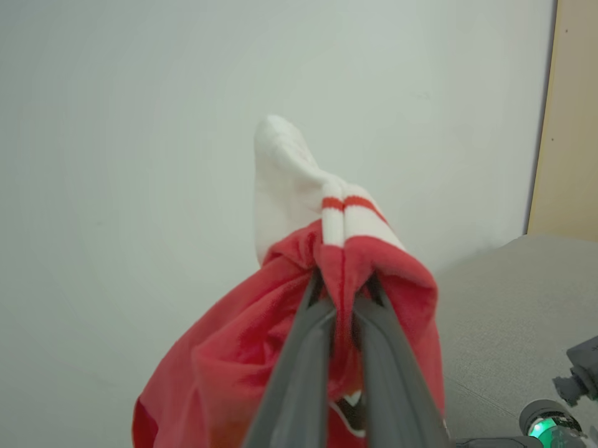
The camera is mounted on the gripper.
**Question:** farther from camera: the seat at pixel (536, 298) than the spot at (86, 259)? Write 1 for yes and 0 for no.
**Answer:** 1

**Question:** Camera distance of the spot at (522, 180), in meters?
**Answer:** 1.260 m from the camera.

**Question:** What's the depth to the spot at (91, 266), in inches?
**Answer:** Approximately 18.2 in.

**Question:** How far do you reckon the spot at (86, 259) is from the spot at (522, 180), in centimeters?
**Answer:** It comes to 155.5 cm.

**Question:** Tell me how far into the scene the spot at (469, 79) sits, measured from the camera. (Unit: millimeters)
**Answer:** Looks like 914 mm.

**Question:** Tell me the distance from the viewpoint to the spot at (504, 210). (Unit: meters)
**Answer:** The spot at (504, 210) sits about 1.213 m away.

